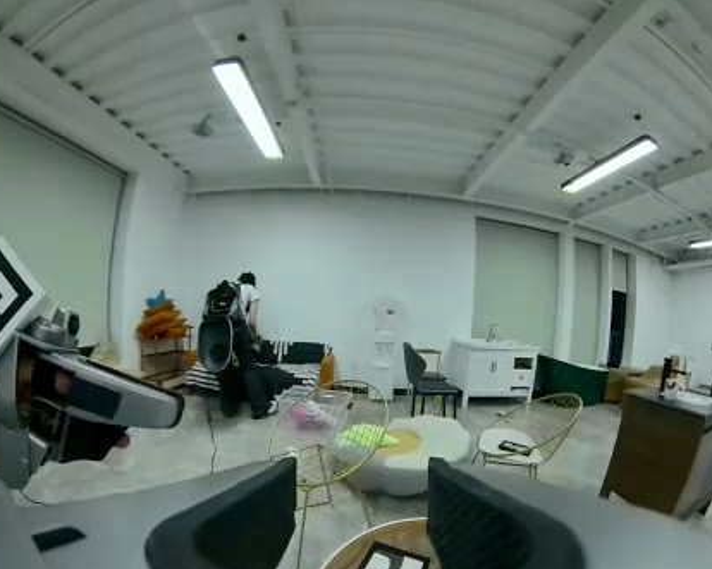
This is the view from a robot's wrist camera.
1. Can you tell how far the point at (152,248) is from the camera?
(A) 37 centimetres
(B) 140 centimetres
(C) 72 centimetres
(D) 271 centimetres
D
2. What is the depth value of the point at (207,188)?
(A) 188 centimetres
(B) 327 centimetres
(C) 109 centimetres
(D) 567 centimetres
B
3. Distance of the point at (255,253) from the lens?
(A) 1269 centimetres
(B) 648 centimetres
(C) 331 centimetres
(D) 2485 centimetres
C
